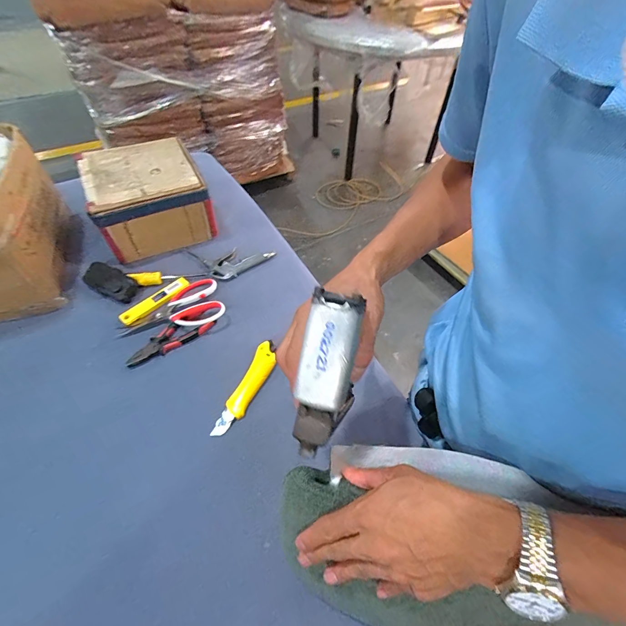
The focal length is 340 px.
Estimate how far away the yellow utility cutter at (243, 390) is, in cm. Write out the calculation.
Edges: (272, 341), (217, 436)
Actual size across the view ≈ 17.6 cm
Size in the image = √((272 - 217)² + (436 - 341)²) = 110 px
Depth = focal length · actual size / size in the image = 340 · 17.6 / 110 = 54.4 cm
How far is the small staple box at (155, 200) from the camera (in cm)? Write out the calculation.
Edges: (88, 215), (205, 182)
Actual size across the view ≈ 26.0 cm
Size in the image = √((205 - 88)² + (215 - 182)²) = 122 px
Depth = focal length · actual size / size in the image = 340 · 26.0 / 122 = 72.5 cm
